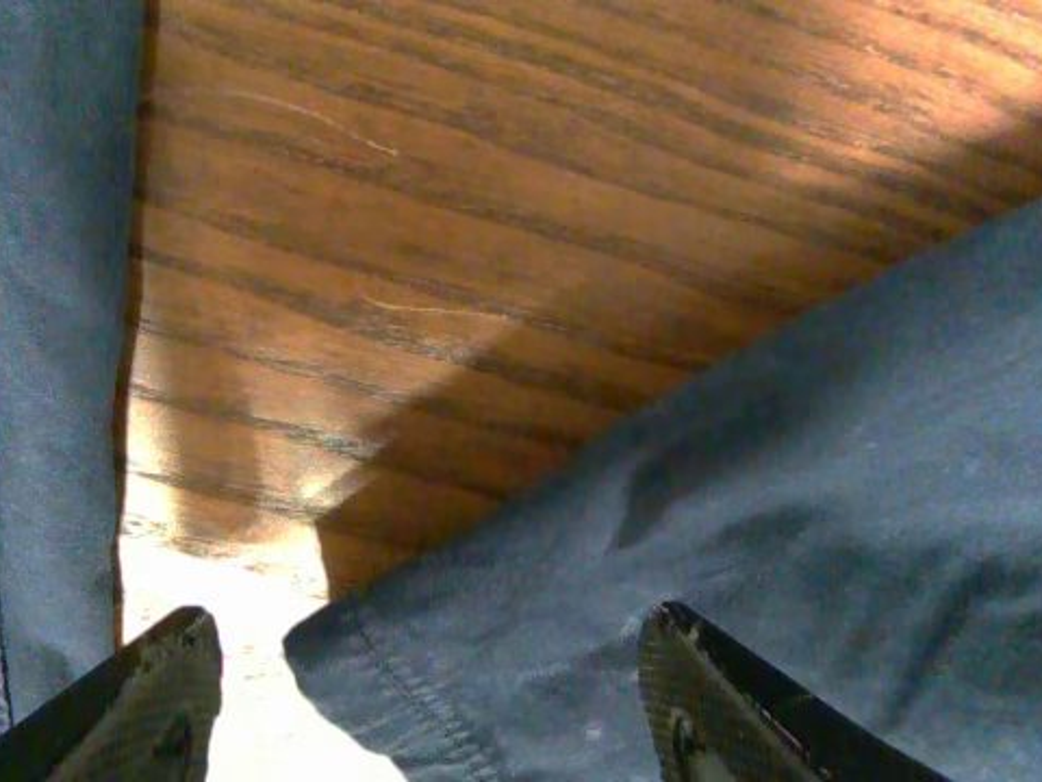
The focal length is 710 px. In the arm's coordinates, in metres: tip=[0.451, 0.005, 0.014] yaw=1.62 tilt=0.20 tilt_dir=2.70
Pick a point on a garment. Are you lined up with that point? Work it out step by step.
Garment: at (858, 496)
Spot straight below the gripper: (419, 583)
Gap right in the picture ≈ 0.073 m
Gap up in the picture ≈ 0.010 m
Picture right, in the arm's axes = (cos(yaw), sin(yaw)) = (cos(1.62), sin(1.62)) = (-0.049, 0.999)
Picture up, in the arm's axes = (-sin(yaw), cos(yaw)) = (-0.999, -0.049)
Move = gap right * picture right + gap up * picture up = 0.073 * (-0.049, 0.999) + 0.010 * (-0.999, -0.049) = (-0.014, 0.072) m
Target = tip + move = (0.451, 0.005) + (-0.014, 0.072) = (0.437, 0.077) m
Distance to move = sqrt((-0.014)^2 + 0.072^2) = 0.073 m
Lined up (within 0.02 m)? 0.073 >= 0.02, so no
